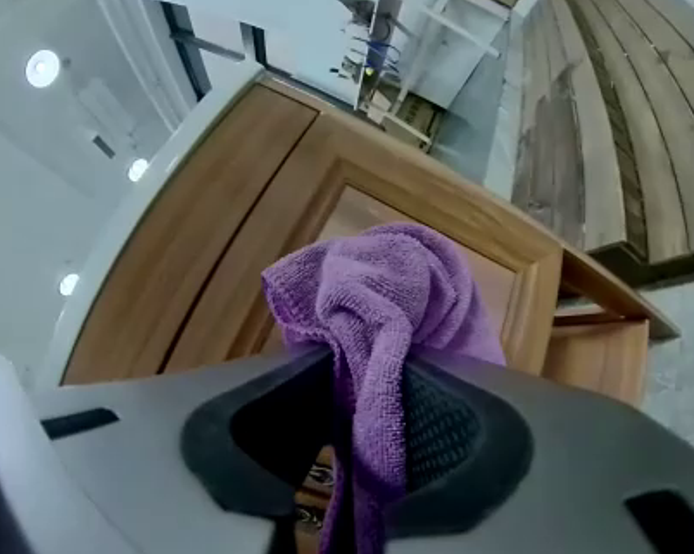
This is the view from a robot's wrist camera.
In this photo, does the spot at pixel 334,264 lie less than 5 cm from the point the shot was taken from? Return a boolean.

False

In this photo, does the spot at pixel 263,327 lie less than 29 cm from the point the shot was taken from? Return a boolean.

True

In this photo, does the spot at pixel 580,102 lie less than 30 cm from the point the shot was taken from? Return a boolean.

False

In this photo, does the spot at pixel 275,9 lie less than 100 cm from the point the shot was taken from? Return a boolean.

False

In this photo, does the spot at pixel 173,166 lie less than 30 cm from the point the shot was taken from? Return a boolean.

True

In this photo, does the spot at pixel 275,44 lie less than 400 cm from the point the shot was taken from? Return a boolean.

True

